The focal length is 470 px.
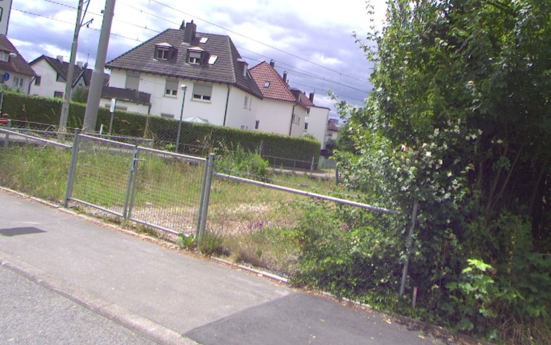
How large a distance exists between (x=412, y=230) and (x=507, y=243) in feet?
2.96

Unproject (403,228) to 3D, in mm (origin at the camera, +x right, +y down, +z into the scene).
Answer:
(1236, 519, 4435)

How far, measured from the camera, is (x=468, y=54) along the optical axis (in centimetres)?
414

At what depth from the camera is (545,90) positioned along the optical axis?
382 centimetres

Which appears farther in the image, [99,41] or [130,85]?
[130,85]

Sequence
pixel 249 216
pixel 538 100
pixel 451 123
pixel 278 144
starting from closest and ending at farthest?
pixel 538 100 < pixel 451 123 < pixel 249 216 < pixel 278 144

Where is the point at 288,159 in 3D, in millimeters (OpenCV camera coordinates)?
(1012, -946, 34430)

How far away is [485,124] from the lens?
446cm

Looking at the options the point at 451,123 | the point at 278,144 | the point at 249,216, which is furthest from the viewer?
the point at 278,144

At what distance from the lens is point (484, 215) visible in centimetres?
452

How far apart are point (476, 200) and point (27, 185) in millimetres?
7509

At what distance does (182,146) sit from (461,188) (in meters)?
27.5

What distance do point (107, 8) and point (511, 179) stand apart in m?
12.1

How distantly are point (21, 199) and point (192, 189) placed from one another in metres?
3.82

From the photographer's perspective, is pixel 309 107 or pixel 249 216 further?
pixel 309 107

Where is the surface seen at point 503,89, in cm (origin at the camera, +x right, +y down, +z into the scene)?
(193, -67, 376)

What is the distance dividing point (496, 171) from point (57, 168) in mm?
7991

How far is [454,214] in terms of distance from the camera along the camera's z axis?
4.24m

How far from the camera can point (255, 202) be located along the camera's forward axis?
11028 millimetres

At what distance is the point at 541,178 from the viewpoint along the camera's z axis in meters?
5.91

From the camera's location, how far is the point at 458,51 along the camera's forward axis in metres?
4.89

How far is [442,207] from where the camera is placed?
4622 millimetres

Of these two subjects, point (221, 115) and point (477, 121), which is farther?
point (221, 115)
